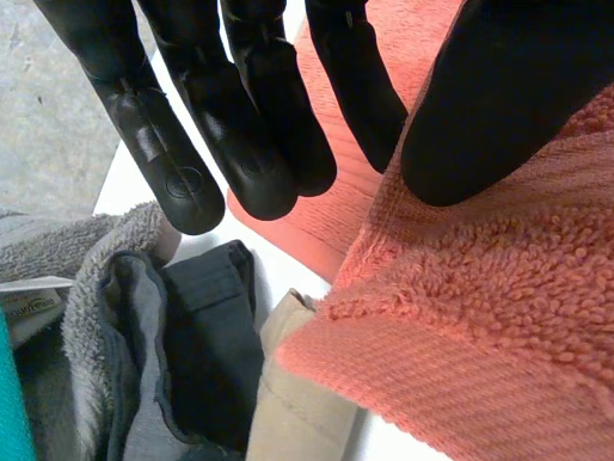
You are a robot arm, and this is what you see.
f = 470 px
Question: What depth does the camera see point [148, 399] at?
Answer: Approximately 178mm.

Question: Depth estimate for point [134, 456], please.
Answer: Approximately 170mm.

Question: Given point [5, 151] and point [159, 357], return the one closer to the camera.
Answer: Point [159, 357].

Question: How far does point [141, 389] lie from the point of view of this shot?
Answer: Approximately 187mm.

